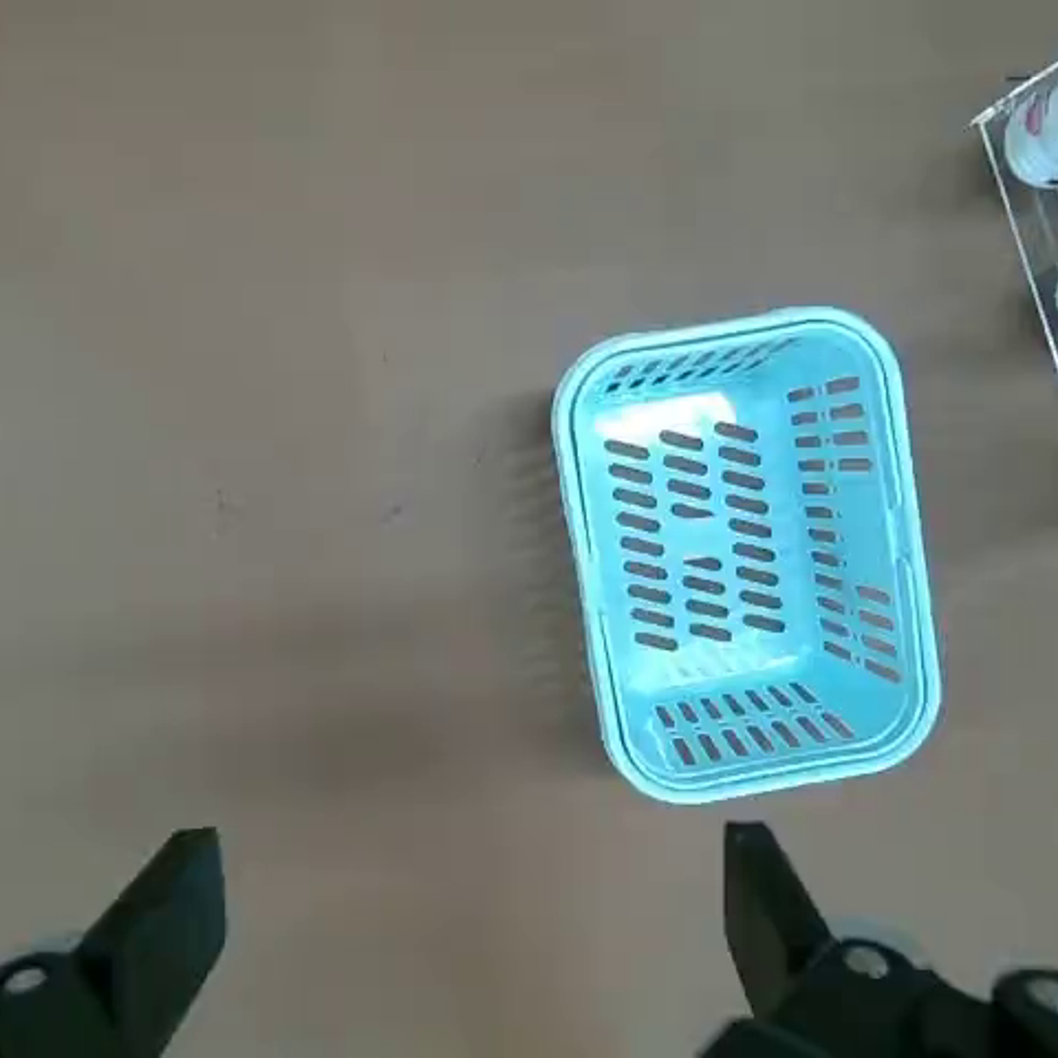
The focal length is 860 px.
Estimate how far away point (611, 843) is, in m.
0.656
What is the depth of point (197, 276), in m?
0.617
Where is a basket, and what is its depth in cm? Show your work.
Position in the image: (569, 508)
Endpoints: (714, 325), (786, 787)
Size in pixels = sqrt((786 - 714)**2 + (787 - 325)**2) = 468 px
Physical size ~ 27.2 cm
Distance from the camera = focal length * physical size / size in pixels = 860 * 27.2 / 468 = 50.0 cm
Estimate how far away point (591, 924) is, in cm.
66.0
